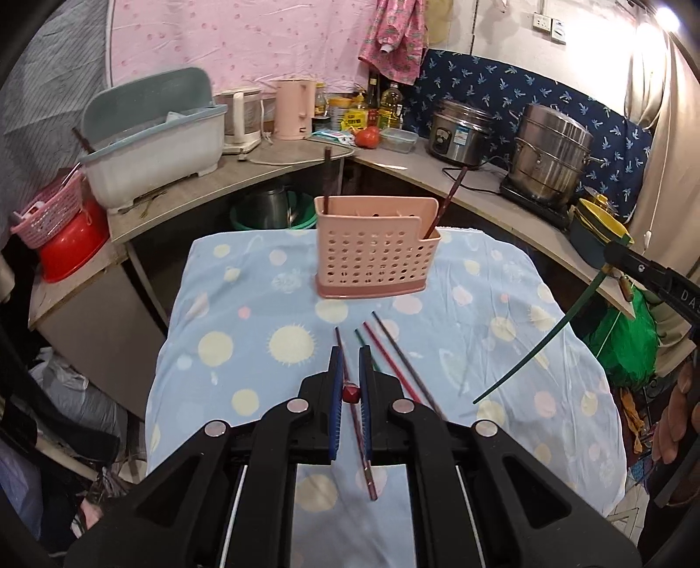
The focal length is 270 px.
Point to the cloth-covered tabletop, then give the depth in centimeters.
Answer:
[245, 306], 38.8 centimeters

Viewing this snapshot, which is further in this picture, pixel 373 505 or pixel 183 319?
pixel 183 319

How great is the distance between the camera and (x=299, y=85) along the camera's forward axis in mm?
743

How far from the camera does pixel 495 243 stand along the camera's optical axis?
0.549m

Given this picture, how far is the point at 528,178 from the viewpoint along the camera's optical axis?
2.307ft

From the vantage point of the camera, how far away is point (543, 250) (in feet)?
1.968

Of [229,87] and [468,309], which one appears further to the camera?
[229,87]

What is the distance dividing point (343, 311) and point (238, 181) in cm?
43.8

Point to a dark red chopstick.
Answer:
(357, 420)

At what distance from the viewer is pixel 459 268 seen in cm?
49.4

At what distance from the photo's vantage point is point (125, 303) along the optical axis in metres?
0.520

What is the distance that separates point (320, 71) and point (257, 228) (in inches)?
30.81

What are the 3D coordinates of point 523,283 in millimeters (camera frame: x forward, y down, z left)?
(478, -1, -360)

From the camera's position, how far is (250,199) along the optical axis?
85.3 centimetres

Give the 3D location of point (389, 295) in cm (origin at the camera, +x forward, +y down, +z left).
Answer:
(43.8, 1.9, -6.3)

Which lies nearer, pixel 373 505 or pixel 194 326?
pixel 373 505

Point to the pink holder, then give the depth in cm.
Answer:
(376,254), 37.8 cm

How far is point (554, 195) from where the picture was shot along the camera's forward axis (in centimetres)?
67.9

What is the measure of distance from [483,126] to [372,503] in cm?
115.8

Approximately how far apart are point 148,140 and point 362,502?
2.465ft
